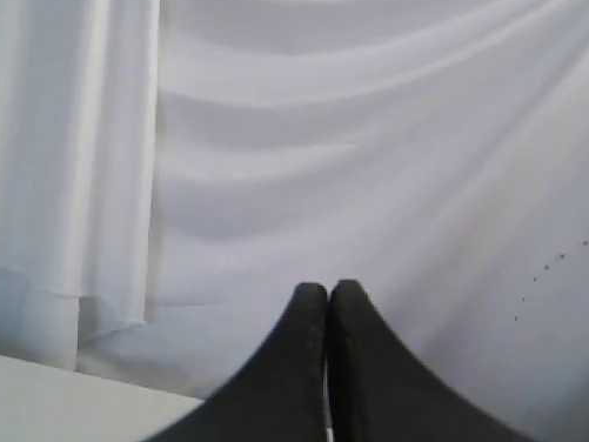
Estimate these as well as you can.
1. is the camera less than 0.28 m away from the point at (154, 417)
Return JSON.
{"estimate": false}
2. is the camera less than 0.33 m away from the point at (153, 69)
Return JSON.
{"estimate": false}
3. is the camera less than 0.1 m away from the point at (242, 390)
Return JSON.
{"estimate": true}
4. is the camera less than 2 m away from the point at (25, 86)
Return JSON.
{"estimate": true}
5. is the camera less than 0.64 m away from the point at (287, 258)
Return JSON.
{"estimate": false}
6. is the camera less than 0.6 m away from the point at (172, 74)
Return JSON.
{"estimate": false}
